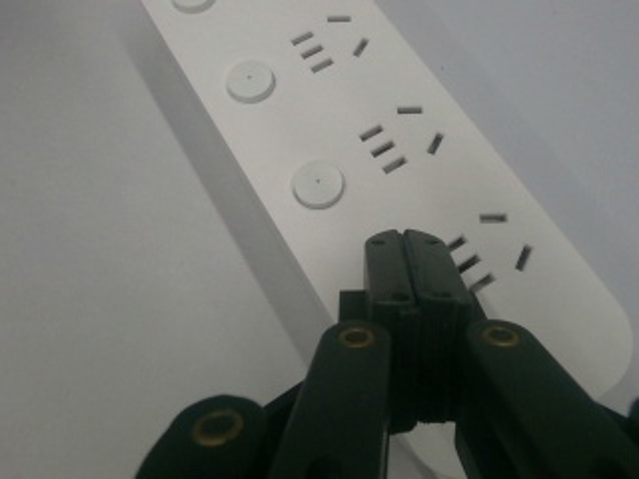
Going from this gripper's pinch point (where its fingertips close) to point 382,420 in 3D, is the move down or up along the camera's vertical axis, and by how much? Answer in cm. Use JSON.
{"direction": "down", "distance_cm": 1.6}

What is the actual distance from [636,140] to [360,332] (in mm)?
152

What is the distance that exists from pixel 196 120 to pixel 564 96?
14.5 cm

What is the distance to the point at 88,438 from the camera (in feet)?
0.452

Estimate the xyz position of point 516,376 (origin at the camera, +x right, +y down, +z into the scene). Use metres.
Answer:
(0.028, 0.019, 0.060)

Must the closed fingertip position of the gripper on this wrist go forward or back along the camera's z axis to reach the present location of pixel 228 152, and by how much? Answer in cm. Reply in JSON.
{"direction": "forward", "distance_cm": 2.5}

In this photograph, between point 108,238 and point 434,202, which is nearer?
point 434,202

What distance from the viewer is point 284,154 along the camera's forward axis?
130 mm

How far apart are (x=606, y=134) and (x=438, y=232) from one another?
9.6cm

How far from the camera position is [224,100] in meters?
0.138

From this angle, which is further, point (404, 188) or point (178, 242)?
point (178, 242)

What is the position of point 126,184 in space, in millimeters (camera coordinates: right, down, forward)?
(-71, -20, 166)

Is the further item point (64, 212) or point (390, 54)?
point (64, 212)

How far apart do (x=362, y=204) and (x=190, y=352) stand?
7.4 centimetres

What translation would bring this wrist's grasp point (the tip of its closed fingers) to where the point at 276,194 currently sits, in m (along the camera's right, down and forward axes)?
(-0.030, -0.019, 0.015)

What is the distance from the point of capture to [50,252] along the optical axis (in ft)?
0.521

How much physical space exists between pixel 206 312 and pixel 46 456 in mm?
62

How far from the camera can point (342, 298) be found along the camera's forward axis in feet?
0.288

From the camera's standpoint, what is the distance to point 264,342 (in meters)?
0.143

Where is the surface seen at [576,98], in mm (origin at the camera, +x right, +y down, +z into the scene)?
(102, -56, 164)

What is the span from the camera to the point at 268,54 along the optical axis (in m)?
0.142

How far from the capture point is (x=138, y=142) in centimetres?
17.1

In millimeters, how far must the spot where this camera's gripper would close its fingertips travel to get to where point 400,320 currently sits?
40

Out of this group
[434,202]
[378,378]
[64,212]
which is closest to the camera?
[378,378]

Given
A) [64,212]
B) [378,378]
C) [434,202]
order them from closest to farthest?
[378,378]
[434,202]
[64,212]

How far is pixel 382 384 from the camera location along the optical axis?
6.0 centimetres

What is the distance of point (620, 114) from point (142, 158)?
0.185 m
